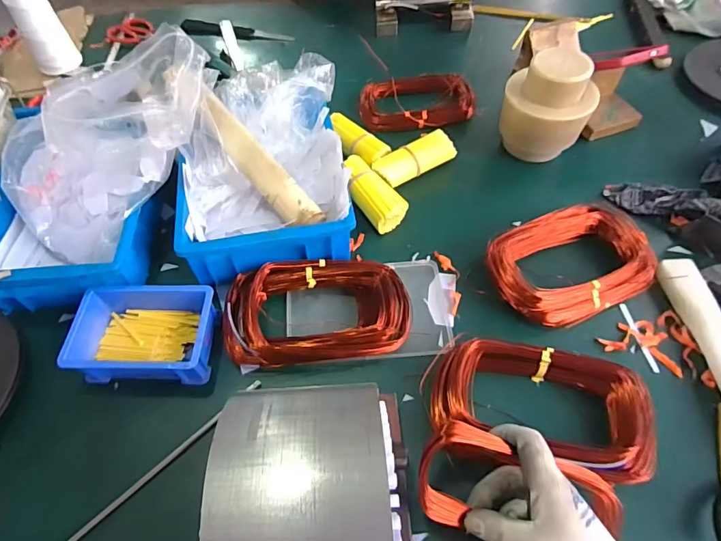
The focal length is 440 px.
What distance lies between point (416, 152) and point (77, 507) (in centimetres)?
55.9

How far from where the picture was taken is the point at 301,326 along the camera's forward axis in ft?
1.673

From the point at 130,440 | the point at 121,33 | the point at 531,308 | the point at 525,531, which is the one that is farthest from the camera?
the point at 121,33

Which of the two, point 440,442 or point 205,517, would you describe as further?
point 440,442

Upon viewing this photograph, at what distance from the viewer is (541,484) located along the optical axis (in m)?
0.351

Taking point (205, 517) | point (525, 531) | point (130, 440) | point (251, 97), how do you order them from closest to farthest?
point (205, 517) < point (525, 531) < point (130, 440) < point (251, 97)

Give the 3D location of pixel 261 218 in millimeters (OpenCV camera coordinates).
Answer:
(-119, -61, 520)

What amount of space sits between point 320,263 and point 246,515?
0.315m

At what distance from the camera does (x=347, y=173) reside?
511mm

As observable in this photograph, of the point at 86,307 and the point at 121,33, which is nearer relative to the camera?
the point at 86,307

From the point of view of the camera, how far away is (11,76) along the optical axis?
84.3 centimetres

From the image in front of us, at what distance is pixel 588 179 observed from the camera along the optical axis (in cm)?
65.4

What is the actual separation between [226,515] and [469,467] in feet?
0.879

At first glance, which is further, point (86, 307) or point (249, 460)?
point (86, 307)

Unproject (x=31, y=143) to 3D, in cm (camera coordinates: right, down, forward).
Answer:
(-42.9, -16.5, 54.6)

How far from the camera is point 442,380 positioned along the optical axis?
451 mm

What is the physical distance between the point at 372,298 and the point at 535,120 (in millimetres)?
318

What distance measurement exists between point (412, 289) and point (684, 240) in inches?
13.25

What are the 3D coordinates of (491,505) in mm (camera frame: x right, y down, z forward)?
(108, 197, 382)

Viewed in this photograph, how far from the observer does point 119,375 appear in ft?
1.532

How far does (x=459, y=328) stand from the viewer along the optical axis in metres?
0.505

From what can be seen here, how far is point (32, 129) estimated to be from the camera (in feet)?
1.781

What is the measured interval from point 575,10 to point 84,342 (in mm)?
1244
